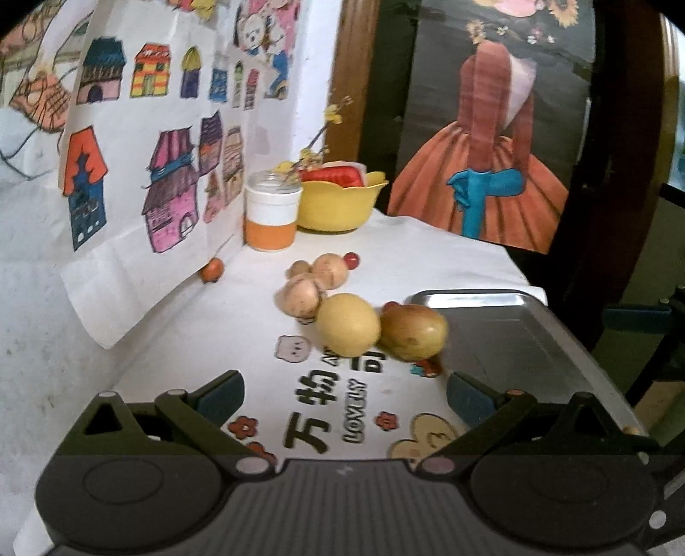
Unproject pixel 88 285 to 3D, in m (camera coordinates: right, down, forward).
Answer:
(-0.180, -0.009, 0.169)

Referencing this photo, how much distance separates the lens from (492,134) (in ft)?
2.49

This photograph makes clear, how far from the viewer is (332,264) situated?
376mm

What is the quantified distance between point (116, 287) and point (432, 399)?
0.27 meters

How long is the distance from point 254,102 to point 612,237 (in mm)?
1036

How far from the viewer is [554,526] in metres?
0.03

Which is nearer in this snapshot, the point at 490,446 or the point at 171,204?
the point at 490,446

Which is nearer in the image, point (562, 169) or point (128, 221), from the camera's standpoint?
point (128, 221)

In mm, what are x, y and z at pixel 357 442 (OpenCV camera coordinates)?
(9, 104, 211)

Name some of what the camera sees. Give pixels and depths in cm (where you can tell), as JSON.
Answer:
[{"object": "house drawing", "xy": [172, 192], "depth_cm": 24.5}, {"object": "steel tray", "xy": [513, 329], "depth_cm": 35.4}, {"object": "white-and-orange jar", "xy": [270, 216], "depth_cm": 42.5}, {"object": "yellow bowl", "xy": [340, 203], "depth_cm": 48.9}, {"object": "red berry", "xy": [351, 260]}, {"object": "yellow fruit", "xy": [349, 324], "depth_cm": 26.5}]

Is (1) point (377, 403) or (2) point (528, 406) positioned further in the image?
(1) point (377, 403)

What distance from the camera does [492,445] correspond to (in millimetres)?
64

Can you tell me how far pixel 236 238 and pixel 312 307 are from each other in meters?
0.20

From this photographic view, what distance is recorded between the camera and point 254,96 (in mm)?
371

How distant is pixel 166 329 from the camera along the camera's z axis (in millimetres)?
274

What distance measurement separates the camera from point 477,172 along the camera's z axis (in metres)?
0.82

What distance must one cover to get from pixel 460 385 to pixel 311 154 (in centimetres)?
41.3

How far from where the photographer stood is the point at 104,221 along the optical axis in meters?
0.18
